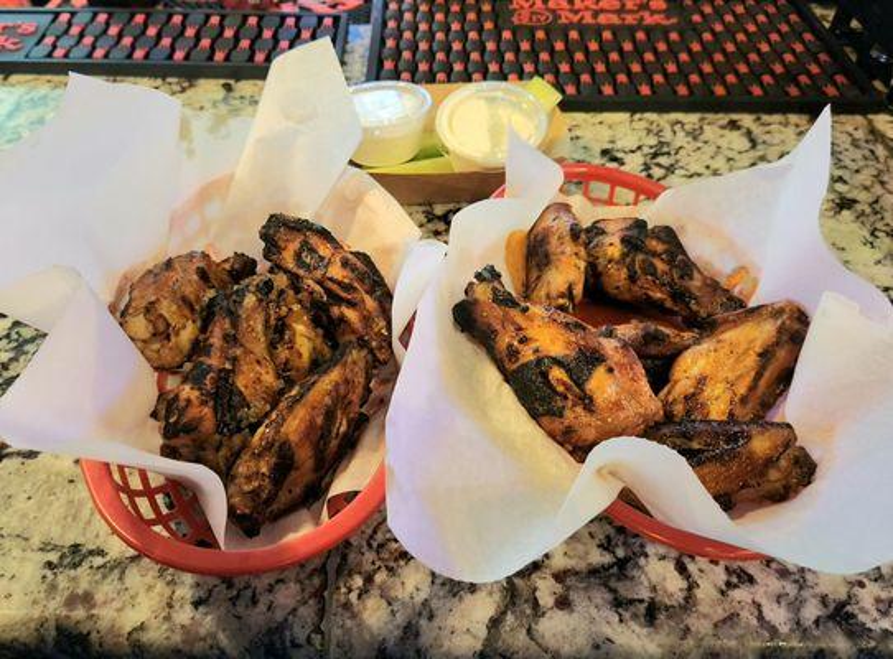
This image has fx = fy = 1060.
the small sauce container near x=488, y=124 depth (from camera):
62.1 cm
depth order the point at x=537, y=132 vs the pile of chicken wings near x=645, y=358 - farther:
The point at x=537, y=132
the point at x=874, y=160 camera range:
67.1 cm
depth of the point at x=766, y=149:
68.0 cm
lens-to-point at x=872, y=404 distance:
44.1 cm
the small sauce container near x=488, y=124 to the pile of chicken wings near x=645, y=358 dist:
19.7 cm
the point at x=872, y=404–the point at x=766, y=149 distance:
28.1 cm
